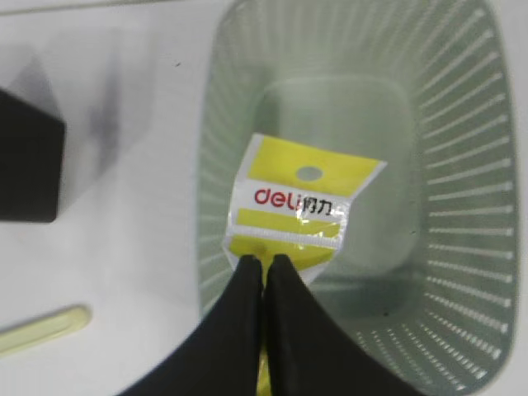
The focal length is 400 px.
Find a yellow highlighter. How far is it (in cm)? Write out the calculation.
Location: (41, 329)
Opposite edges: (40, 317), (48, 341)
Size in the image = √((48 - 40)² + (341 - 317)²) = 25 px
Real size ≈ 1.7 cm
Depth = focal length · real size / size in the image = 400 · 1.7 / 25 = 27.2 cm
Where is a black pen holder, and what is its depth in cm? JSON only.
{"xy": [25, 165], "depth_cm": 25.8}
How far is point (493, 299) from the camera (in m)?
0.202
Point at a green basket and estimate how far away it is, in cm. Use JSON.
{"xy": [462, 248], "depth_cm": 23.5}
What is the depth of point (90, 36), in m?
0.305
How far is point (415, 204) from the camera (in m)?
0.281
